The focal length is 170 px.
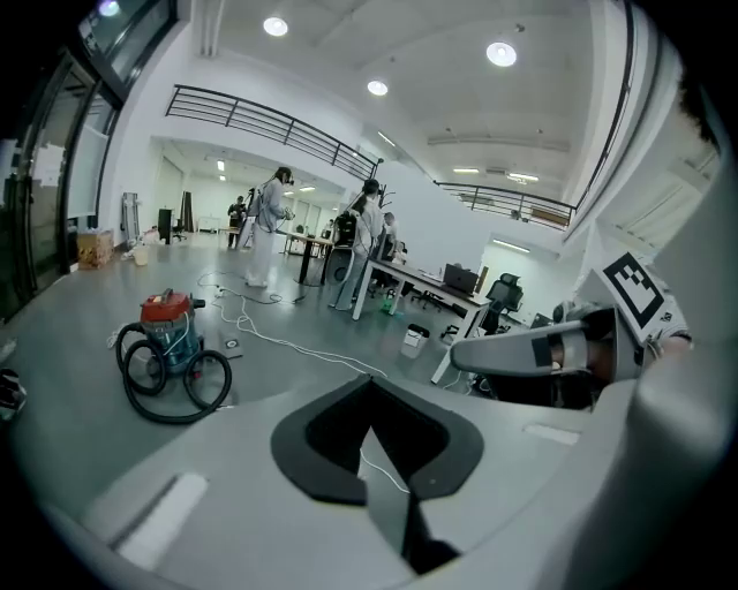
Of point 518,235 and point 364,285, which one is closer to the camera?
point 364,285

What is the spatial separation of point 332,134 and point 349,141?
67.6cm

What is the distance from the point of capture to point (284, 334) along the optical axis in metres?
1.387

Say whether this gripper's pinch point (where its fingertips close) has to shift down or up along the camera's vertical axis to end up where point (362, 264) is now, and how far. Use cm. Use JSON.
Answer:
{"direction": "up", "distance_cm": 37.8}

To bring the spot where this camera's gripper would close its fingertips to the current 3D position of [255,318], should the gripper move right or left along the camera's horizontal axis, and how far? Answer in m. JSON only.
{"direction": "left", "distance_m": 1.064}

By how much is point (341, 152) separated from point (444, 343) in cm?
591.2

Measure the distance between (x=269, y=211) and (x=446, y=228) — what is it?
11.823ft

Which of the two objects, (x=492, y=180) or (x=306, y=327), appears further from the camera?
(x=492, y=180)

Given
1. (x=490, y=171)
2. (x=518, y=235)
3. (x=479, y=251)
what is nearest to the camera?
(x=479, y=251)

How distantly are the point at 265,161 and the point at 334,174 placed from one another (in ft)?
6.613

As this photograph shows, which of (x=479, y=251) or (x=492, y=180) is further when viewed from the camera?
(x=492, y=180)

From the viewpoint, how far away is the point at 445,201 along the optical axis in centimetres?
368.3

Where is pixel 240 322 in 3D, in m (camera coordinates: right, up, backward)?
(-1.126, -0.263, -1.323)

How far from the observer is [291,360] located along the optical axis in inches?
44.81

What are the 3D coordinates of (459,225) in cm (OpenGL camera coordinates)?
(207.3, 153.1, -355.7)

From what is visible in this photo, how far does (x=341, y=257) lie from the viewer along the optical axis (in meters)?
1.933

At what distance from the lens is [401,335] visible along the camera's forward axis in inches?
78.86

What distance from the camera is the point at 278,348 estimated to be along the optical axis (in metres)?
1.204

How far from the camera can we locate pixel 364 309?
2.468 m

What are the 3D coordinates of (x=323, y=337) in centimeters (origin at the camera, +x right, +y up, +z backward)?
(-41.2, -41.2, -154.2)

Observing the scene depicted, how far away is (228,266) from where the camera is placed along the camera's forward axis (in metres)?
2.498

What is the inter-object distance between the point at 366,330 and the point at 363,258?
0.809 meters

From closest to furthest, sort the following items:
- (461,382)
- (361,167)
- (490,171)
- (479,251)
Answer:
(461,382) < (479,251) < (361,167) < (490,171)

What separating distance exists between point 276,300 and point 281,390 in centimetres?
129.3

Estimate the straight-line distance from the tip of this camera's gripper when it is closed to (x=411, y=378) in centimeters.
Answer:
139.9

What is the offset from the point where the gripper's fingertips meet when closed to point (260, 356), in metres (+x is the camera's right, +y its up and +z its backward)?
(-0.763, -0.397, -0.952)

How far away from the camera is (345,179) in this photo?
4931 millimetres
